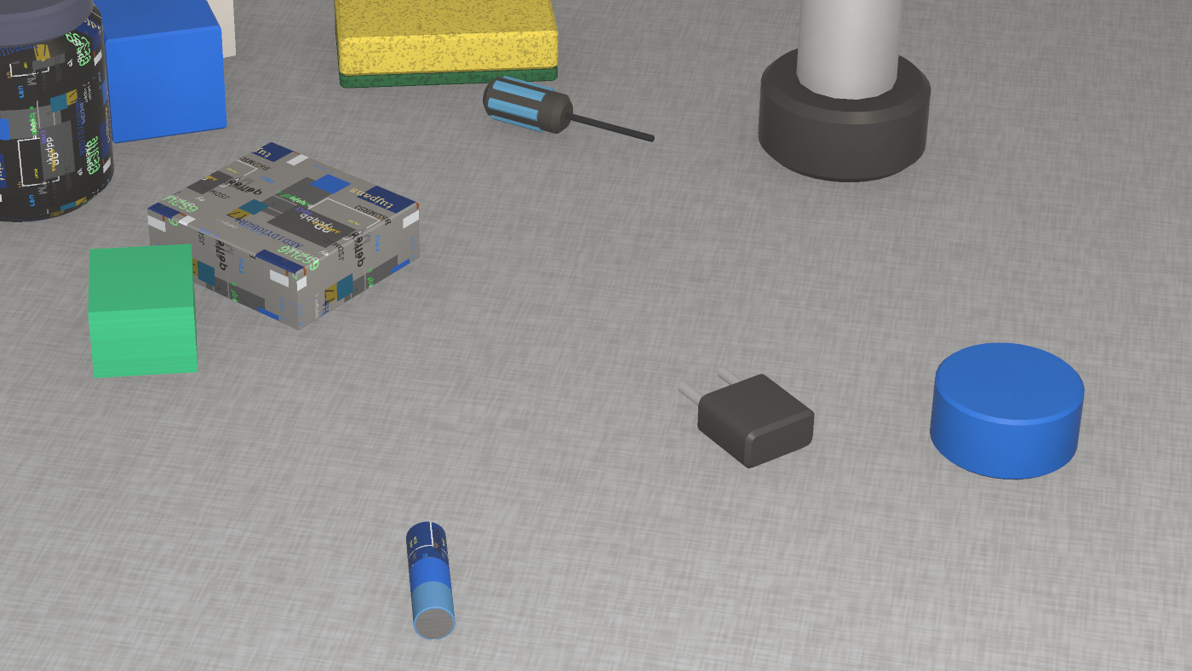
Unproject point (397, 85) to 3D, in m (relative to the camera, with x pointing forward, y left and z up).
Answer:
(1.316, 0.092, 0.116)

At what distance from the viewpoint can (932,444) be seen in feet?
3.532

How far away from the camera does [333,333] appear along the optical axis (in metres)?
1.135

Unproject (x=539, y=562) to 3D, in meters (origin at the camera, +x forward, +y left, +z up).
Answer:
(1.009, 0.020, -0.081)

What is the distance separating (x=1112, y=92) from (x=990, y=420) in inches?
13.05

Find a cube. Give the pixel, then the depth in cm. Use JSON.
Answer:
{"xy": [163, 68], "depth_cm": 125.3}

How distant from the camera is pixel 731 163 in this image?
1.261m

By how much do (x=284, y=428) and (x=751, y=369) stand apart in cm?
18.6

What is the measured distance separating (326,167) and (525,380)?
15.0 cm

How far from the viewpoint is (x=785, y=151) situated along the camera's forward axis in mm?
1249

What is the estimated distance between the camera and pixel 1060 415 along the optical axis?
41.23 inches

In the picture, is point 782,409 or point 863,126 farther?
point 863,126

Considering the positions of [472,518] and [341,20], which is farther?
[341,20]

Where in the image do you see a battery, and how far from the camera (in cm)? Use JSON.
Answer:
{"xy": [430, 581], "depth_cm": 97.5}

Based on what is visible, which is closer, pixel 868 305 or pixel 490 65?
pixel 868 305

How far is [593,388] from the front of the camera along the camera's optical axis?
1.104 metres

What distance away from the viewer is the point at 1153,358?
113.1cm

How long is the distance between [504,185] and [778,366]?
18.2cm

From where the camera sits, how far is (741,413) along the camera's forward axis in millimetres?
1061
